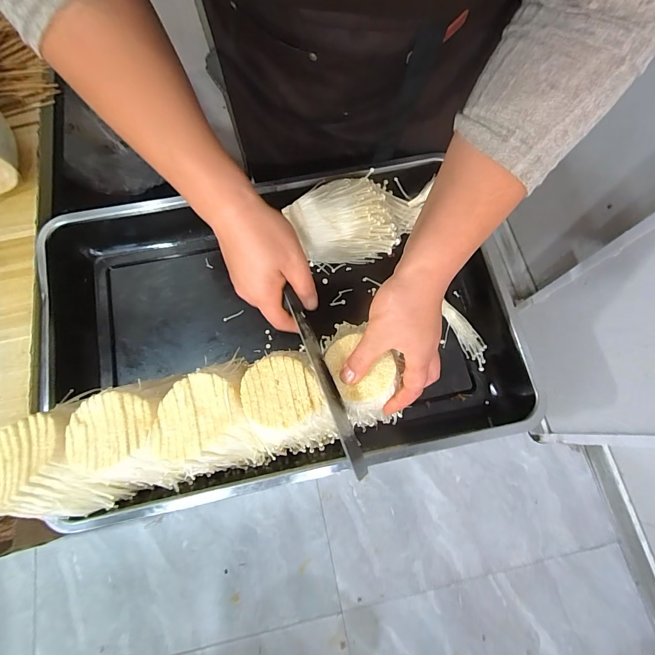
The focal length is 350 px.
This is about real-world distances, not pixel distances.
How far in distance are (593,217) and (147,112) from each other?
3.287 ft

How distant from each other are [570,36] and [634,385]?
69.9cm

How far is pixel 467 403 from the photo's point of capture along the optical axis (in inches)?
18.57

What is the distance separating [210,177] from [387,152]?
11.56 inches

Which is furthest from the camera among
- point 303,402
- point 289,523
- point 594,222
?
point 289,523

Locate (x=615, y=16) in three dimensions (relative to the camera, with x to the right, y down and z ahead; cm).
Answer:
(18.1, -19.6, 21.8)

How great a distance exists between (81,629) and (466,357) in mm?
1209

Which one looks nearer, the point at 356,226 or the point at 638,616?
the point at 356,226

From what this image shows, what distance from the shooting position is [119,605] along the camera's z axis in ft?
3.084

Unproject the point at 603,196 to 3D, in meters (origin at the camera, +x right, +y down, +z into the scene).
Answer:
(0.662, -0.314, 0.834)

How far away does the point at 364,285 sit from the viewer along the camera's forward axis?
0.512 metres

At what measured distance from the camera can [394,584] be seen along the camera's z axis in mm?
949

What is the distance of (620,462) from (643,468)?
64 millimetres

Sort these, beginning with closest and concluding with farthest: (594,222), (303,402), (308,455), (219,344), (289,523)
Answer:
(303,402)
(308,455)
(219,344)
(594,222)
(289,523)

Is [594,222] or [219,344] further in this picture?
[594,222]

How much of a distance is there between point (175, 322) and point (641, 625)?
54.99 inches

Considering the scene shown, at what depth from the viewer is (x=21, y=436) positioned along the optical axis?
1.111 ft

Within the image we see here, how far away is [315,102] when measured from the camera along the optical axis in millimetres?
429

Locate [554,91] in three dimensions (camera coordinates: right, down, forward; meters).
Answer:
(0.158, -0.164, 0.242)

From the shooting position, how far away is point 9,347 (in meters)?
0.414

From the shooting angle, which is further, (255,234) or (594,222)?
(594,222)

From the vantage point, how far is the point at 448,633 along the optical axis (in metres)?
0.918

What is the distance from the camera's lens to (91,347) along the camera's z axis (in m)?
0.475
